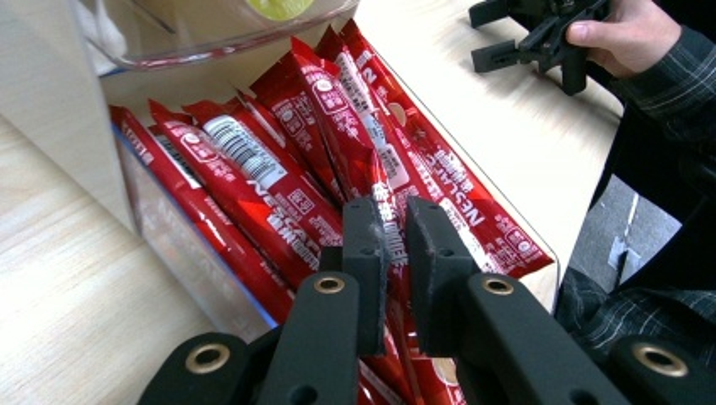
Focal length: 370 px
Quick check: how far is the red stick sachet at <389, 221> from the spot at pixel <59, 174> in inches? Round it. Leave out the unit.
7
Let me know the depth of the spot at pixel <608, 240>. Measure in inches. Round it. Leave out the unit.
56
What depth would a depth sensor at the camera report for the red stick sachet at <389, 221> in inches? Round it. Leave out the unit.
4
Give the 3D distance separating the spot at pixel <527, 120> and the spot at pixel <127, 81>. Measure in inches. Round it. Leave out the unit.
13
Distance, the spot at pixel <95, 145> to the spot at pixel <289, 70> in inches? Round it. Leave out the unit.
3
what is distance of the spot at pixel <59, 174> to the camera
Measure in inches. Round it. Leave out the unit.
7
